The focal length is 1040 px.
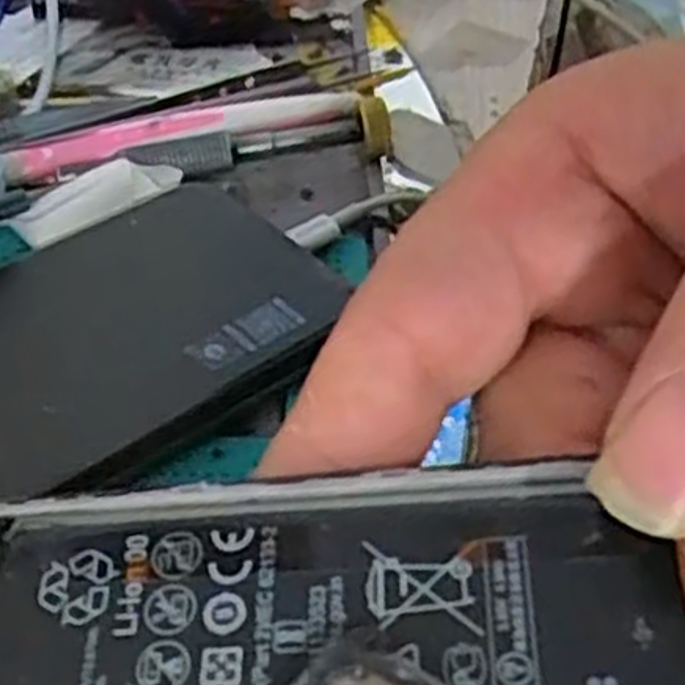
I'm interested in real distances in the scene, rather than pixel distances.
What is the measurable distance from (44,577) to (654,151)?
0.10 metres

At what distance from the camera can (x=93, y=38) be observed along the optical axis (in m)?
0.37

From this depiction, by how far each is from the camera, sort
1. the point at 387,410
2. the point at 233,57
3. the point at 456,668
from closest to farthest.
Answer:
the point at 456,668 → the point at 387,410 → the point at 233,57

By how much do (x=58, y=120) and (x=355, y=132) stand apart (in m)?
0.09

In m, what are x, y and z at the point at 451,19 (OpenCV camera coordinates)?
(0.042, -0.126, 0.432)

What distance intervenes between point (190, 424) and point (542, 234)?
11.2cm

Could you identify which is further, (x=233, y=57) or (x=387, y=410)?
(x=233, y=57)

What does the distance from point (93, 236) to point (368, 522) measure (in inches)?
7.05

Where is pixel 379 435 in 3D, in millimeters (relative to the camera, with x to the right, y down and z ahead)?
(5, 13, 141)

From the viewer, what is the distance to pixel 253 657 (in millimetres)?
114

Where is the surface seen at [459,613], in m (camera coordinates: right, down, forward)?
(0.013, 0.030, 0.114)

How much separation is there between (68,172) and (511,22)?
8.29 inches

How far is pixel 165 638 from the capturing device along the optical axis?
0.12m

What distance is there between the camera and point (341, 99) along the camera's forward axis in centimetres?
35.4

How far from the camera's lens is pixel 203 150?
0.32 metres

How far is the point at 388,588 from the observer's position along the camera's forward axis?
0.385 ft

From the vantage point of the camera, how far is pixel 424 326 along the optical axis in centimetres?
14.6

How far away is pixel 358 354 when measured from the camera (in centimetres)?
14.3

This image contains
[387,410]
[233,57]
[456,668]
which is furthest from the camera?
[233,57]

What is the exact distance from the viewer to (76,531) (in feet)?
0.42
